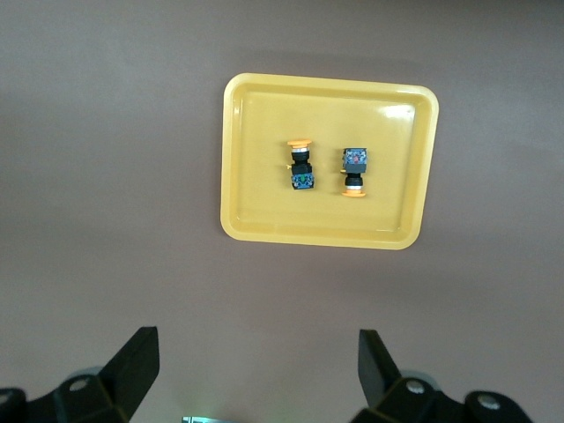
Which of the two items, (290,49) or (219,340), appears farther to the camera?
(219,340)

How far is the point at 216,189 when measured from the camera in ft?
1.90

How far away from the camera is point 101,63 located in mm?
534

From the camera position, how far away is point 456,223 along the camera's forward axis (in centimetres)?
59.4

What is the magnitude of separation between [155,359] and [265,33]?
511 millimetres

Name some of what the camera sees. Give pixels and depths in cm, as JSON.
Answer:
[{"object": "yellow tray", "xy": [256, 176], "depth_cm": 57.5}]

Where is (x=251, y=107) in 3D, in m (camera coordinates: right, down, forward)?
(-0.053, -0.170, 0.549)

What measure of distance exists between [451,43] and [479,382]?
625mm

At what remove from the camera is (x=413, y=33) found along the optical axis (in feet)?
1.73

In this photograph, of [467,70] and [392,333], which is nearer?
[467,70]

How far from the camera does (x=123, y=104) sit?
0.55 meters

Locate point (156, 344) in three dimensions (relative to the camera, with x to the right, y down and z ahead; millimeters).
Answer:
(-56, 57, 148)

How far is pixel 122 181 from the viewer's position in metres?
0.57

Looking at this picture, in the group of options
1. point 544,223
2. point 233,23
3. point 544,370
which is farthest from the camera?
point 544,370

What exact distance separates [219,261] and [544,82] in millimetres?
613

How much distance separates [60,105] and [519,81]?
0.74 metres

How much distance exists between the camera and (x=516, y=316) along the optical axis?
2.078ft

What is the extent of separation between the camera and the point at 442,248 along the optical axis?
0.60 metres
